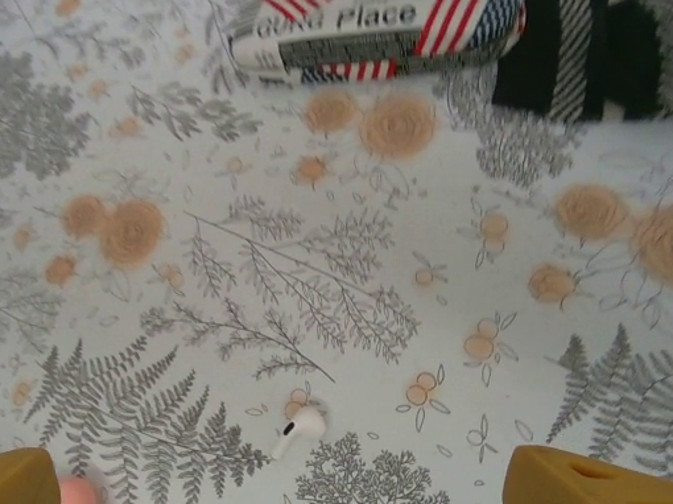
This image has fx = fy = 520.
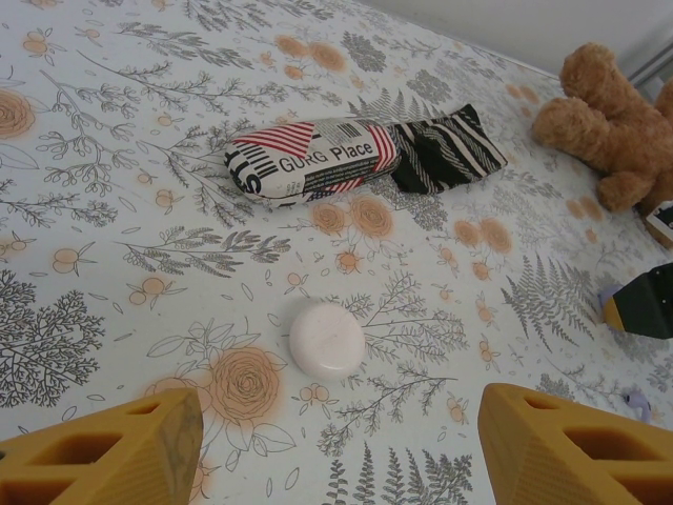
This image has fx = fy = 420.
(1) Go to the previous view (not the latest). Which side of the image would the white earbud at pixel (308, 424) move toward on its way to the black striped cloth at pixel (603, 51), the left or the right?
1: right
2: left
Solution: 1
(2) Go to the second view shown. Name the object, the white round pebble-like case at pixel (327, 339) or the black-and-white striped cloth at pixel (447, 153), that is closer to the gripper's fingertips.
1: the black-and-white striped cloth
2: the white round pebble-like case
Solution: 2
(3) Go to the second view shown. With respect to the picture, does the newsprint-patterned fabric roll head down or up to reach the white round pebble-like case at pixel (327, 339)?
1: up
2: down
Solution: 2
